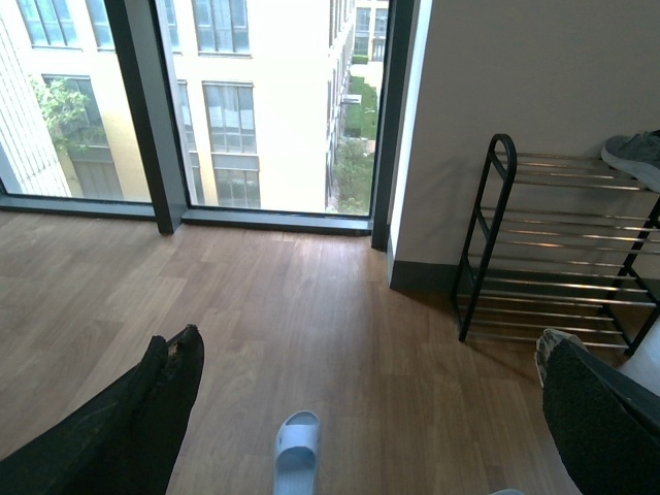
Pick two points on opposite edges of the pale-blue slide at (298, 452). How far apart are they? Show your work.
Physical size ≈ 7.5 cm
Opposite edges: (274, 452), (317, 453)
Size in pixels = √((317 − 274)² + (453 − 452)²) = 43 px
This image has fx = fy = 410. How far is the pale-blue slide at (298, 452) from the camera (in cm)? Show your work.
Distance = focal length × physical size ÷ size in pixels = 410 × 7.5 ÷ 43 = 71.5 cm
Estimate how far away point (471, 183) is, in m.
1.00
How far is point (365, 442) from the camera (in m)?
0.82
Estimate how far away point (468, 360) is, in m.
0.98
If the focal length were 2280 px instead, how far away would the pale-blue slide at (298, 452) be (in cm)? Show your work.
Distance = focal length × physical size ÷ size in pixels = 2280 × 7.5 ÷ 43 = 397.7 cm
